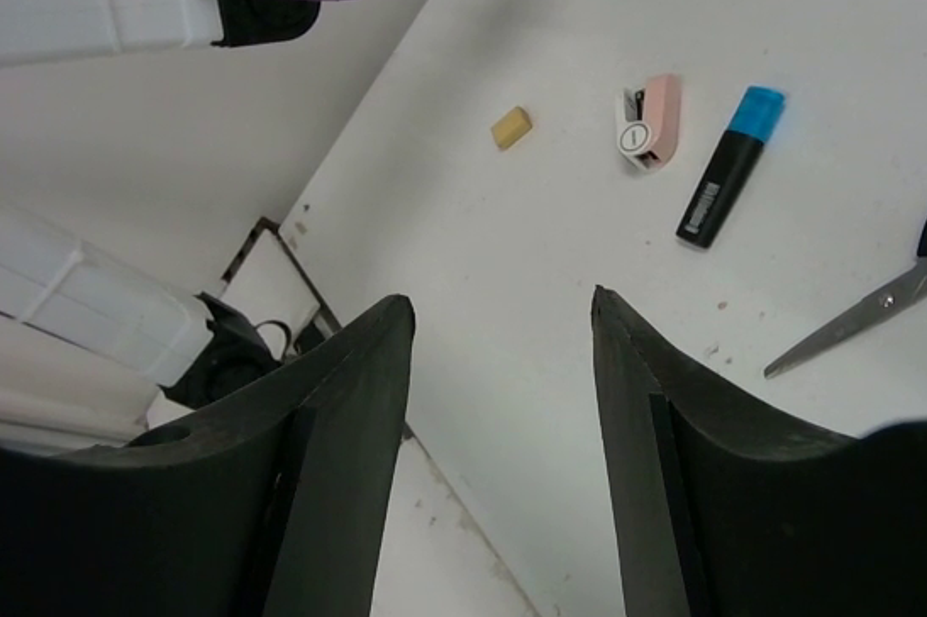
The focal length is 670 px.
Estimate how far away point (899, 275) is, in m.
0.330
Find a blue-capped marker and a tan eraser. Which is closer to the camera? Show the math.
Blue-capped marker: pixel (753, 122), depth: about 40.2 cm
Tan eraser: pixel (516, 122), depth: about 55.6 cm
Depths: 40.2 < 55.6
Answer: blue-capped marker
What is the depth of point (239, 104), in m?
0.743
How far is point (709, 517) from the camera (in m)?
0.055
